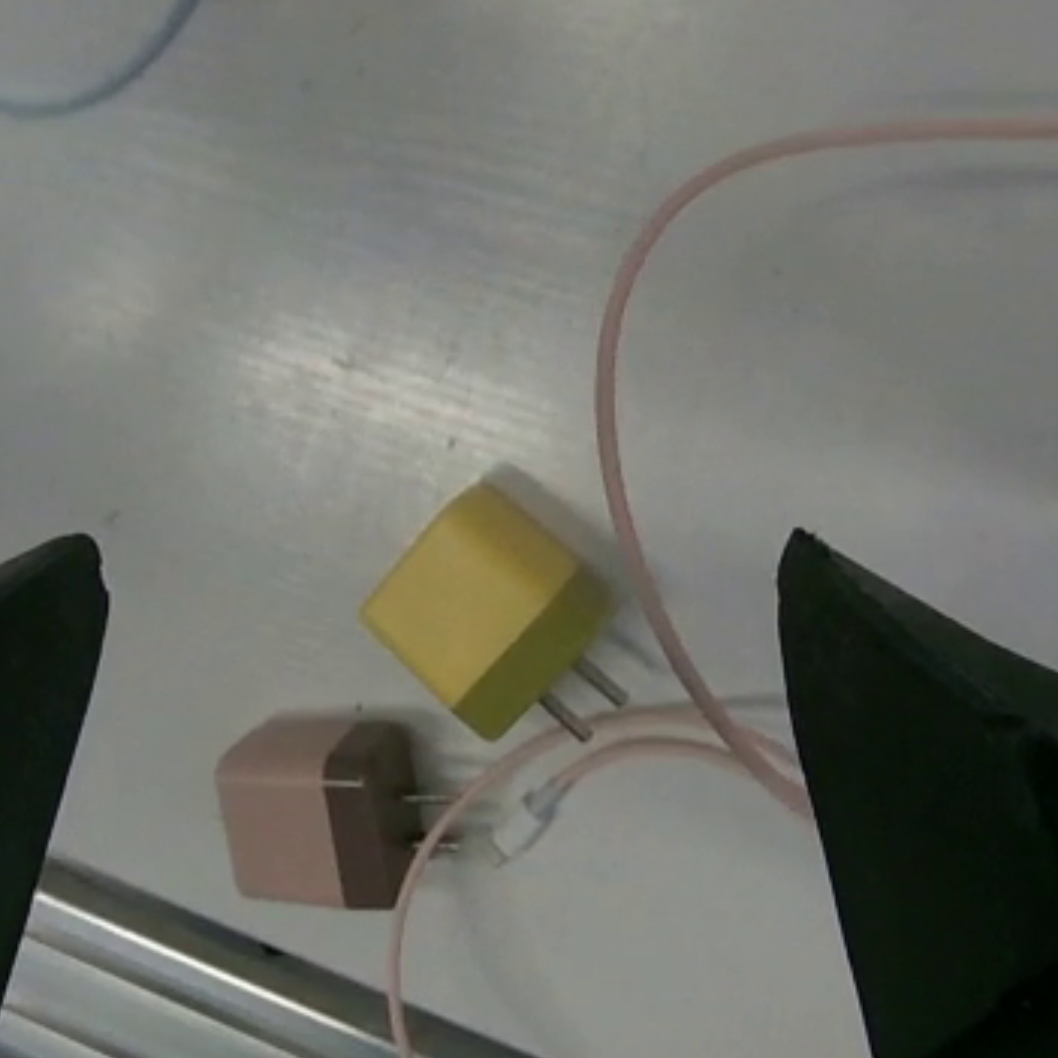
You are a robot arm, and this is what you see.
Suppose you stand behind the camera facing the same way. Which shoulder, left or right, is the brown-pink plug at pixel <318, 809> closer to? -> left
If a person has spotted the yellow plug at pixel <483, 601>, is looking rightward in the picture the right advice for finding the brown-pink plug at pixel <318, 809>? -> no
